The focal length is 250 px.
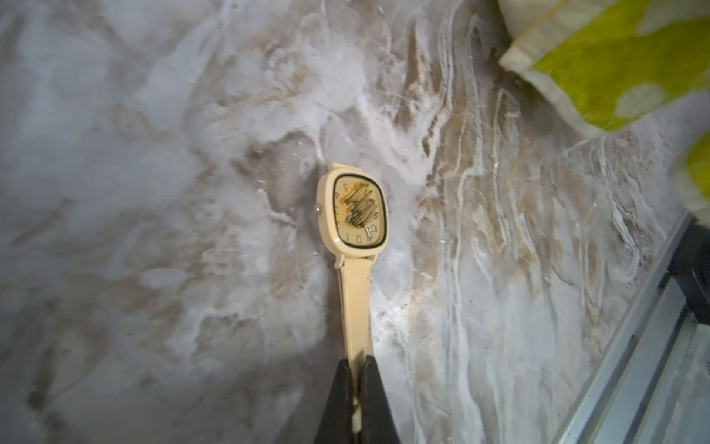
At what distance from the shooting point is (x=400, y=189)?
4.74 inches

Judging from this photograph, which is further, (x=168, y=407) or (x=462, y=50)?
(x=462, y=50)

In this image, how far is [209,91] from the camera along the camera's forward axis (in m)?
0.096

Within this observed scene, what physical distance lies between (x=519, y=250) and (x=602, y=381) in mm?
96

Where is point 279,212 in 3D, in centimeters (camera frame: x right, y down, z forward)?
(-2.8, -0.7, 9.9)

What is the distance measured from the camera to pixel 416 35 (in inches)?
5.47

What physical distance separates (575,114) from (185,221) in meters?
0.205

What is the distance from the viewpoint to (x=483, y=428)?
11.7 cm

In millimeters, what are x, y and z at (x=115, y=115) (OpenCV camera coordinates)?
(-80, -37, 84)

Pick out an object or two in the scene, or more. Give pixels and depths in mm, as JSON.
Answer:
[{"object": "watch", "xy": [355, 215], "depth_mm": 97}, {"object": "cloth", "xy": [599, 65], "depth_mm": 125}]

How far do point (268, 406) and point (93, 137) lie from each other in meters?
0.103

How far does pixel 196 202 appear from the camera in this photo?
0.293 ft

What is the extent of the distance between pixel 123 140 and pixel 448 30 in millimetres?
171

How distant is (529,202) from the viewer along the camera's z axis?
152 mm

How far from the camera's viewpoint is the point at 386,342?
0.106m

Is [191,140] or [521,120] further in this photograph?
[521,120]

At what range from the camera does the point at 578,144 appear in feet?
0.589
